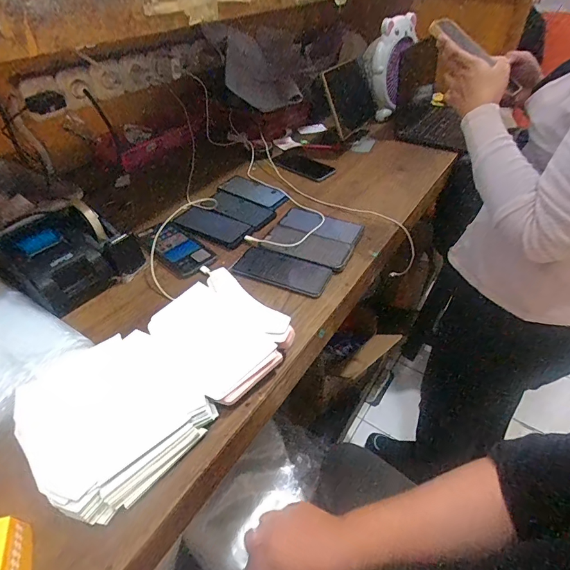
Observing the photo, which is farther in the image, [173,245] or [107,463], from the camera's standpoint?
[173,245]

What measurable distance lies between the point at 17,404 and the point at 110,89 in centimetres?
69.1

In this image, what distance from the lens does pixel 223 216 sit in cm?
75.5

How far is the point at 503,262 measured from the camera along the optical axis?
0.552 m

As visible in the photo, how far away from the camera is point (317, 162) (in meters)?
0.974

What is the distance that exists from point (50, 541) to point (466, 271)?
670 millimetres

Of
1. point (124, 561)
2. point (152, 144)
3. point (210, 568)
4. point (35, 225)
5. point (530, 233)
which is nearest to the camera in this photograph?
point (124, 561)

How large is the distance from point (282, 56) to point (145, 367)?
1002mm

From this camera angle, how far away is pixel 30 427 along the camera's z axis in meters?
0.428

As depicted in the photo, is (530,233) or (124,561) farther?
(530,233)

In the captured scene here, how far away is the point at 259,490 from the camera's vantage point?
784 mm

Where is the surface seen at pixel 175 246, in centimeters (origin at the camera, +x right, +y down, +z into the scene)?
(-20.1, -7.0, 69.9)

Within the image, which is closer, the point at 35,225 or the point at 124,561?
the point at 124,561

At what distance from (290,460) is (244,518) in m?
0.146

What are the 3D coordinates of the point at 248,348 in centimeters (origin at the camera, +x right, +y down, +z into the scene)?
(-4.9, 8.5, 50.5)

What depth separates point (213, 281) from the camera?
0.576 metres

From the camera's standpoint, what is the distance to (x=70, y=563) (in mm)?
356

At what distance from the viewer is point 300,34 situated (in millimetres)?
1005

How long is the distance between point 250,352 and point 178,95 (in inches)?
27.25

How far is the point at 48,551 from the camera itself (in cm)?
36.2

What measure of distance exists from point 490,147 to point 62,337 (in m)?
0.622

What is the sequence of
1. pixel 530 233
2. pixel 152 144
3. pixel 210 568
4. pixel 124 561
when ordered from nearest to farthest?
pixel 124 561 → pixel 530 233 → pixel 210 568 → pixel 152 144

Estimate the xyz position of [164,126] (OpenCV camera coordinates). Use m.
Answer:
(-0.281, -0.369, 0.884)
